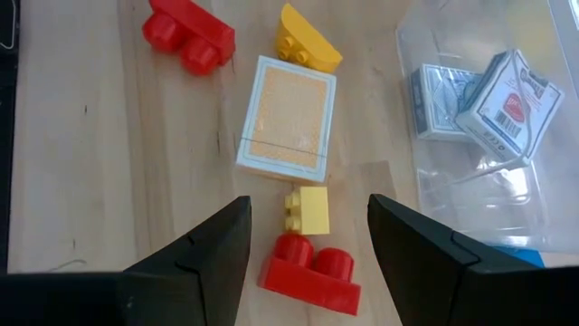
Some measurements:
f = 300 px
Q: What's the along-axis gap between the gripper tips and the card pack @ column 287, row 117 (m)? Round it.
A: 0.13
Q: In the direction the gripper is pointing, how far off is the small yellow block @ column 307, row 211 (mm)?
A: 78
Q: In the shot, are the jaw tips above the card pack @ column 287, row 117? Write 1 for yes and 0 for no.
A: 0
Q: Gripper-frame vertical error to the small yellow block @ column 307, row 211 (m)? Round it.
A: 0.04 down
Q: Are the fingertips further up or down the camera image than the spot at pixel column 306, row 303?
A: up
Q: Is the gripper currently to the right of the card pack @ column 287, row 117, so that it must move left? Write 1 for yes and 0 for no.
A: 1
